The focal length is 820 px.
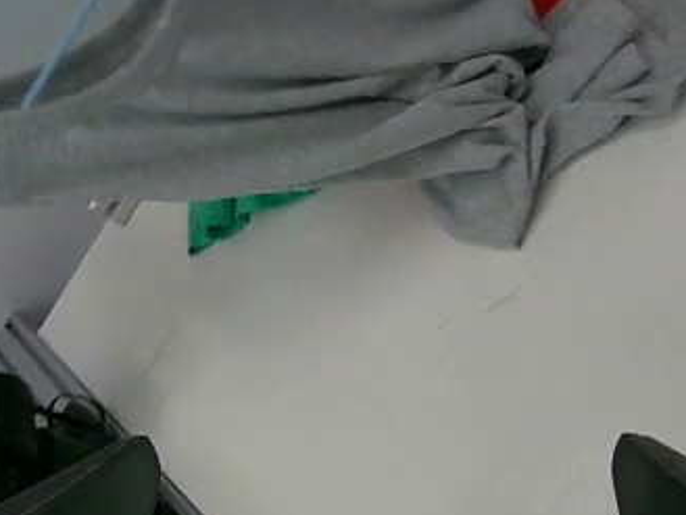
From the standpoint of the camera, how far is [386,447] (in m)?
0.50

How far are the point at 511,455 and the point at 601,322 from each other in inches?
3.56

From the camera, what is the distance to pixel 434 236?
0.56 m

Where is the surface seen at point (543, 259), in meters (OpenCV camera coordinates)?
(0.123, 0.002, 0.495)

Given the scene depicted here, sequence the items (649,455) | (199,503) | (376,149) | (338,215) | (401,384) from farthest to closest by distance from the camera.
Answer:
1. (338,215)
2. (199,503)
3. (401,384)
4. (376,149)
5. (649,455)

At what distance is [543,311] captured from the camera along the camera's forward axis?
1.563 ft

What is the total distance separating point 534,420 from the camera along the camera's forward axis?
1.463 feet

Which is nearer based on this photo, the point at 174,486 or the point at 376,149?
the point at 376,149

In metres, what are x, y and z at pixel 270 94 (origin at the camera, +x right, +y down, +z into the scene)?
(-0.039, -0.087, 0.460)

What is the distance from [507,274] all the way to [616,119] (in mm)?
113

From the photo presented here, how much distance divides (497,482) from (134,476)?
0.34 metres

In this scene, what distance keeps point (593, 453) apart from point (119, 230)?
57.1cm

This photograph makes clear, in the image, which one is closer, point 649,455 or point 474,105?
point 649,455

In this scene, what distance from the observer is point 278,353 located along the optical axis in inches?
23.93

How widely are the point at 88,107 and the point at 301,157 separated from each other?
11.2 centimetres

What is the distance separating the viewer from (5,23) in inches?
31.76

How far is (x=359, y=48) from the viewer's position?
47.9 cm

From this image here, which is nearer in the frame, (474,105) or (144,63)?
(144,63)

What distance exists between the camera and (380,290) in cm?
57.1

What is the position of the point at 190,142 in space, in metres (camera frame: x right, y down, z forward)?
(-0.079, -0.059, 0.442)

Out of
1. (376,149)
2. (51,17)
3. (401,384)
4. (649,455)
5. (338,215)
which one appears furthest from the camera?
(51,17)

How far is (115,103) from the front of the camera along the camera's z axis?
0.42m

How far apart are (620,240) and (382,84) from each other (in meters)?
0.17
